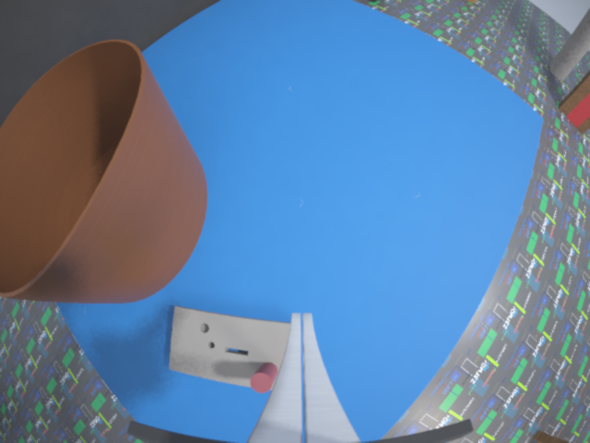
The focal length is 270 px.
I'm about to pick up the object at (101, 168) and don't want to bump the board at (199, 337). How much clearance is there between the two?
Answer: 1.0 inches.
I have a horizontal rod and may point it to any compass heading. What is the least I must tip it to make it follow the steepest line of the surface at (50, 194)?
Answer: 87 deg.
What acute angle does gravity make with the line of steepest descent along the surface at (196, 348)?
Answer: 90 deg.
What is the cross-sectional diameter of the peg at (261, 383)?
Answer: 0.7 inches.
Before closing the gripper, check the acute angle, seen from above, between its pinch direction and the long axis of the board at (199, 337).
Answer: 5 deg.
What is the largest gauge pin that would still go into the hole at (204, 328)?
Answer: 0.4 inches.
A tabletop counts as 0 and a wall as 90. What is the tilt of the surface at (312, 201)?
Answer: 0 deg.
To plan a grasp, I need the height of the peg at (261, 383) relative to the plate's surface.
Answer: 1.6 inches.
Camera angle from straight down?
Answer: 18 deg.
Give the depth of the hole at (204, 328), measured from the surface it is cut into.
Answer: 0.2 inches.
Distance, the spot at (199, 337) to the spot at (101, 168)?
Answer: 10.4 inches.
